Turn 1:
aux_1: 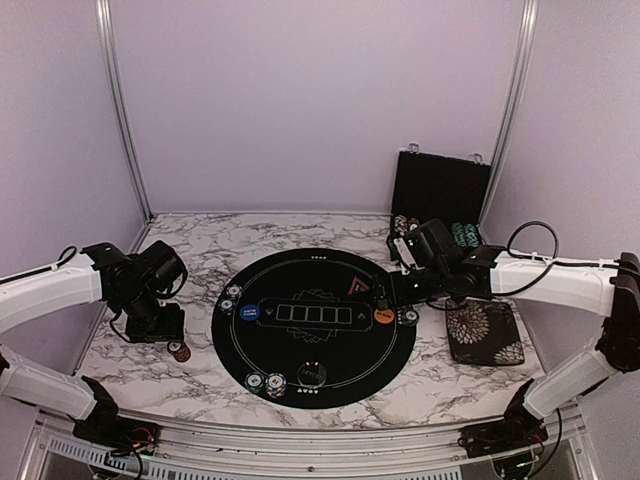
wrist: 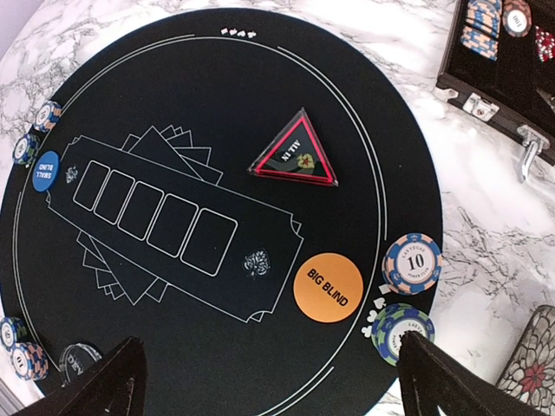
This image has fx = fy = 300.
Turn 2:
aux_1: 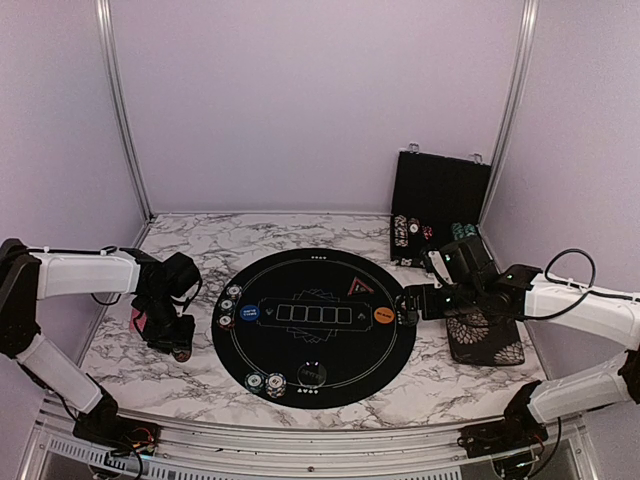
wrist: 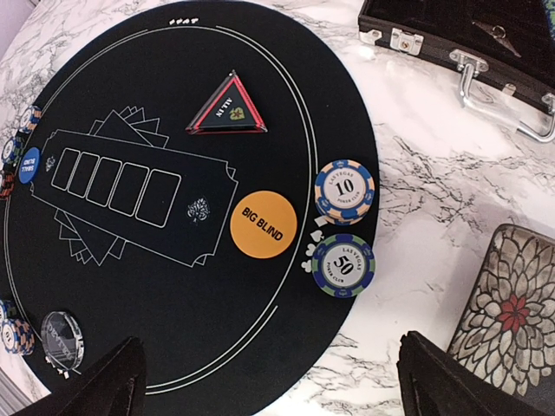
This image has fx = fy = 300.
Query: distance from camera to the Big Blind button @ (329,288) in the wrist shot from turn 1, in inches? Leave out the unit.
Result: 7.9
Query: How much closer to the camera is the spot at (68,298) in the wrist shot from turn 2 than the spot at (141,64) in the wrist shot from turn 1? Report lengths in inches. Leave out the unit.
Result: 1.9
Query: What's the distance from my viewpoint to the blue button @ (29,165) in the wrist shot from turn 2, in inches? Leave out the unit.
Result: 11.5
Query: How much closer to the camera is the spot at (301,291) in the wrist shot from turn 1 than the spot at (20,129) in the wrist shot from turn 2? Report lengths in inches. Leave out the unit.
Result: 4.0
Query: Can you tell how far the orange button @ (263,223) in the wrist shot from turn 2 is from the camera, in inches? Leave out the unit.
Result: 8.4
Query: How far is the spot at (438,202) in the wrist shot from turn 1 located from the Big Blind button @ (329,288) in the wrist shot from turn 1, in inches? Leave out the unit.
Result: 4.2
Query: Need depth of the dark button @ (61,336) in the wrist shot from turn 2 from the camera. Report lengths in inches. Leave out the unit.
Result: 8.8
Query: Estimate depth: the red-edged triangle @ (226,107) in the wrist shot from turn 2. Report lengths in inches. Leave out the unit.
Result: 9.5
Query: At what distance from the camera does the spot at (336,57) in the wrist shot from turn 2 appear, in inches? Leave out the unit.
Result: 9.4
